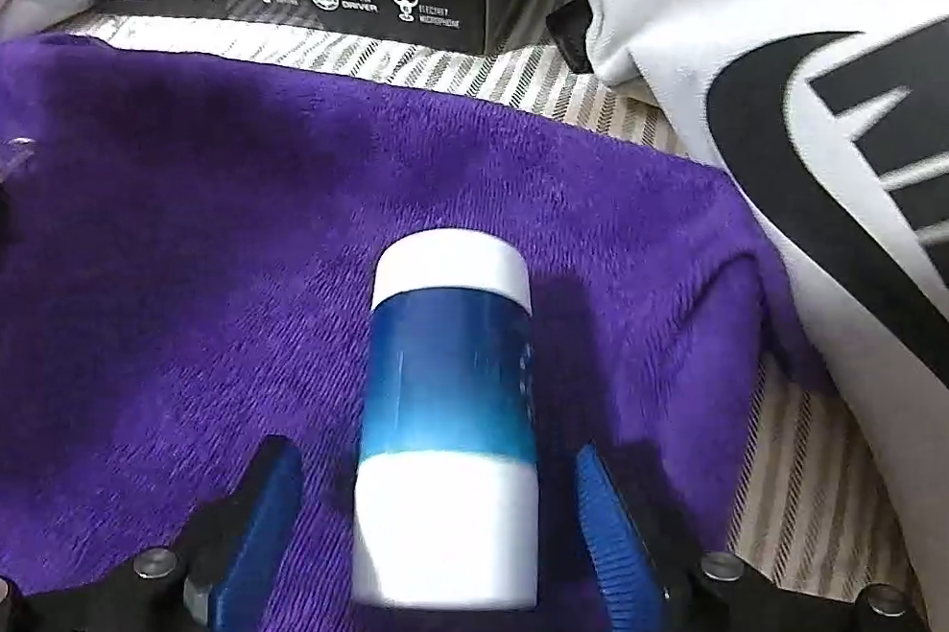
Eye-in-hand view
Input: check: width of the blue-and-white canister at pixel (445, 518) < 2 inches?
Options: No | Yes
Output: Yes
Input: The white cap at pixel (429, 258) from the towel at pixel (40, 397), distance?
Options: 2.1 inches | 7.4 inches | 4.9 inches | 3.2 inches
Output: 4.9 inches
